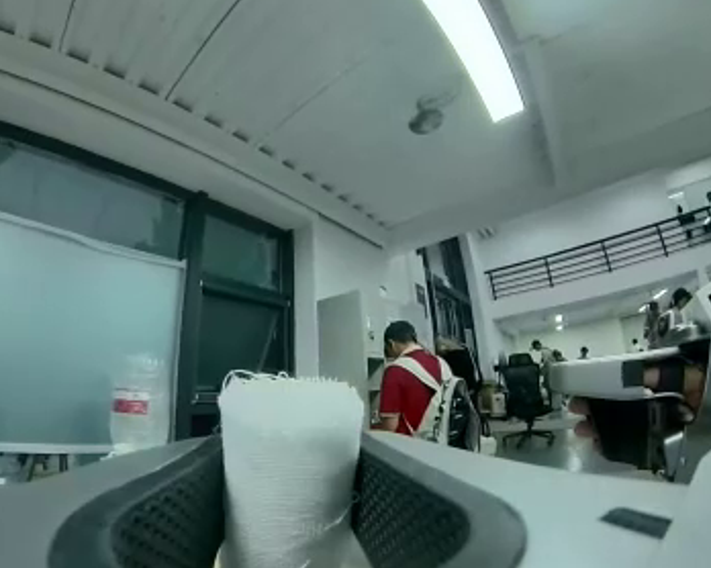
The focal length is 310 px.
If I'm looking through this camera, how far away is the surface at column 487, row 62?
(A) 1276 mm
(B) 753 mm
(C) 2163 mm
A
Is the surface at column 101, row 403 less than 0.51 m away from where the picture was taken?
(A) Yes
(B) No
B
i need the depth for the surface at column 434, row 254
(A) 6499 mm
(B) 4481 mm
A
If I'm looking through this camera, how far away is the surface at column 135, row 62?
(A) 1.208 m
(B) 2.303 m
A
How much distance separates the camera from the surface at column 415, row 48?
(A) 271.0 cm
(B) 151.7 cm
B
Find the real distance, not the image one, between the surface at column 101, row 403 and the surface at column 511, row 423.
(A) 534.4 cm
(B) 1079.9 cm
A
